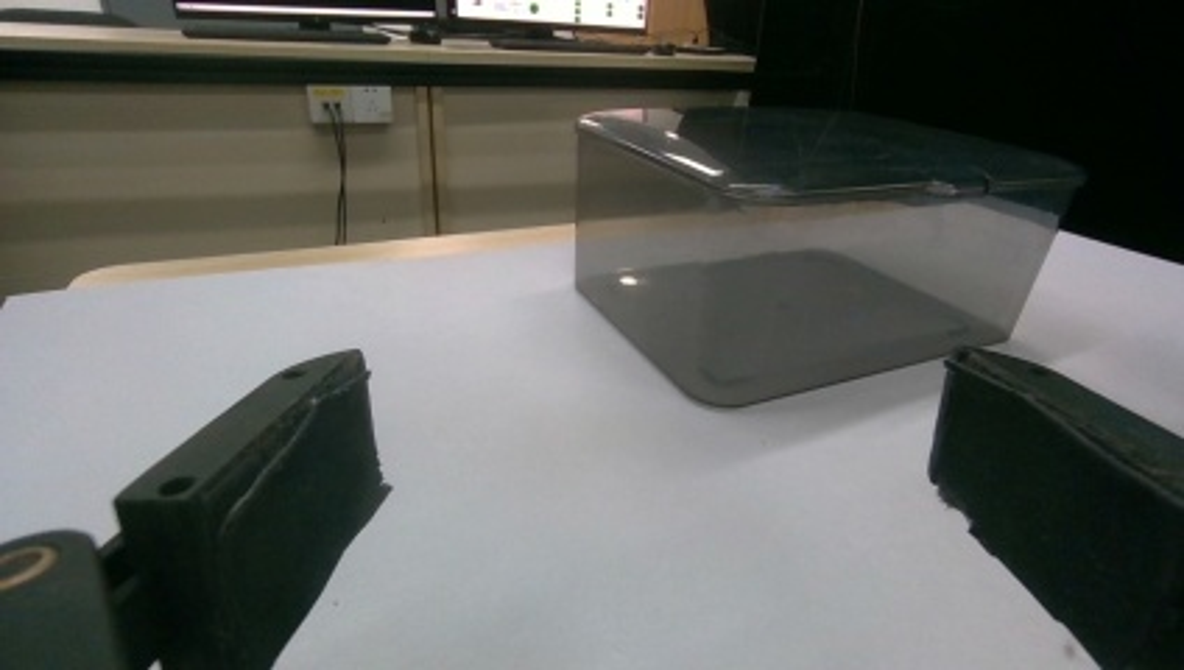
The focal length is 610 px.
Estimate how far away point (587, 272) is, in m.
0.360
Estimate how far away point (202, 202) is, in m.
1.269
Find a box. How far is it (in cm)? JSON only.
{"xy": [822, 263], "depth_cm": 25.3}
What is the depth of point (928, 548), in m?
0.208
